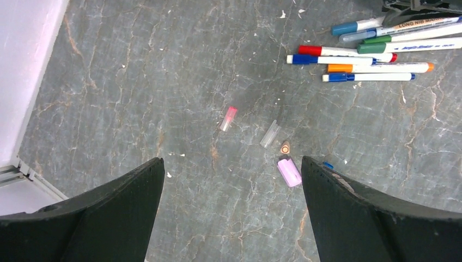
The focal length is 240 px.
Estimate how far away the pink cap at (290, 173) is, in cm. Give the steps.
True size ≈ 4.3 cm
Edge pixels: (282, 159), (296, 184)
Apparent size = sqrt((296 - 282)^2 + (184 - 159)^2) = 29 px
Distance = focal length * true size / apparent size = 240 * 4.3 / 29 = 35.6 cm
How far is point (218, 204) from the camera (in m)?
0.399
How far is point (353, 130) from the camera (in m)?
0.330
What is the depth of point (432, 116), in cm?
30.3
